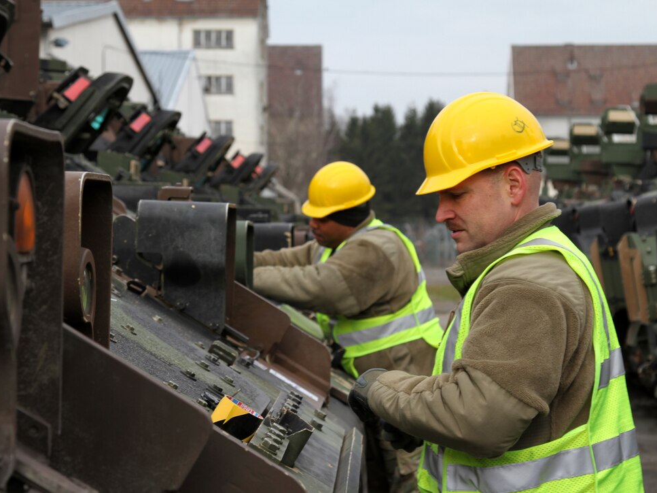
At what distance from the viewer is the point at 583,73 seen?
61014 mm

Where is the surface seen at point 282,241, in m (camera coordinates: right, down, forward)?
(-0.33, -0.04, 7.91)

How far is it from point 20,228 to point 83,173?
65 cm

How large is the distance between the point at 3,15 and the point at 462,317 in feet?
13.5

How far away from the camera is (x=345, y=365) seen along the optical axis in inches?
245

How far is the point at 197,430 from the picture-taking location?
212 centimetres

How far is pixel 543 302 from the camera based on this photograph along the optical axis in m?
2.62

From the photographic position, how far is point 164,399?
2106mm

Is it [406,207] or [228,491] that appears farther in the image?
[406,207]

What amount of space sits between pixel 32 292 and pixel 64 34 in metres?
26.4

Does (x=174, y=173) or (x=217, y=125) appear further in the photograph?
(x=217, y=125)

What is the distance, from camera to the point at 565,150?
95.5 ft

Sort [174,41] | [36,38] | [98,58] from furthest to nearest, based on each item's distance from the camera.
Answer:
1. [174,41]
2. [98,58]
3. [36,38]

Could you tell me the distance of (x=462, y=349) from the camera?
274cm

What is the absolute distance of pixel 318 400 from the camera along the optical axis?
4777mm

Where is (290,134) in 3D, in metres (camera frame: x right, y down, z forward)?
(-2.04, -6.00, 58.55)

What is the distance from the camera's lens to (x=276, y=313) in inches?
191

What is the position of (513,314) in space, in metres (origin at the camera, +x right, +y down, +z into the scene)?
(0.44, 0.16, 2.62)

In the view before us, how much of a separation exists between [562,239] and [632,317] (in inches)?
338

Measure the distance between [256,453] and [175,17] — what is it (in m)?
52.6

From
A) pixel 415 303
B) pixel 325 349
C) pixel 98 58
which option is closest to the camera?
pixel 325 349

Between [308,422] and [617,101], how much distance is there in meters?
58.2
